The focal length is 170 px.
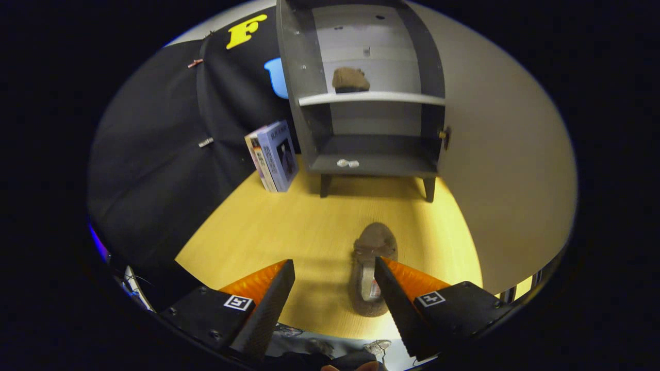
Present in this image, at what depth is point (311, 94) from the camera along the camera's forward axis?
0.389 m

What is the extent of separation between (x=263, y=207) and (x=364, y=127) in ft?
1.732

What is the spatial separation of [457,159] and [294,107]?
1.220 feet

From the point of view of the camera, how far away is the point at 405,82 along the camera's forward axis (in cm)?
43.2

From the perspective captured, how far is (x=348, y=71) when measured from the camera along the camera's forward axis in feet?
0.955

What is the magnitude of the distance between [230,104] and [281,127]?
0.477 meters

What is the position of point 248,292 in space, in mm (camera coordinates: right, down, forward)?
(-53, 72, 77)

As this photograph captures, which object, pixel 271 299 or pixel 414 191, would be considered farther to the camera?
pixel 414 191

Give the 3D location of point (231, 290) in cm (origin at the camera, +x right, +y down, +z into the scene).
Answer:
(-6.5, 7.2, 7.4)

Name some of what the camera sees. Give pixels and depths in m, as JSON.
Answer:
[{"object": "small knob", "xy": [443, 135], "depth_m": 0.306}, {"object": "dark grey shoe cabinet", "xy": [368, 92], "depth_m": 0.304}, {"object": "yellow wood-grain tabletop", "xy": [289, 232], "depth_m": 0.441}, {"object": "box", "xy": [274, 154], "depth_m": 0.495}, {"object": "square black-and-white marker", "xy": [240, 303], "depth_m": 0.058}]

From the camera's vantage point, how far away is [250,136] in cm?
44.7

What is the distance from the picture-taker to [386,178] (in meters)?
0.590

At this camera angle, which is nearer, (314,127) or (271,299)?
(271,299)

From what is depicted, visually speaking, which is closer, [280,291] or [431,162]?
[280,291]

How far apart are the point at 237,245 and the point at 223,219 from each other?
0.170 metres

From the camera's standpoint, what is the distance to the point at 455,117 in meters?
0.243

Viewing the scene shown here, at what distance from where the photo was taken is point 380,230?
28.5 cm

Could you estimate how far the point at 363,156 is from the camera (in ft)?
1.622
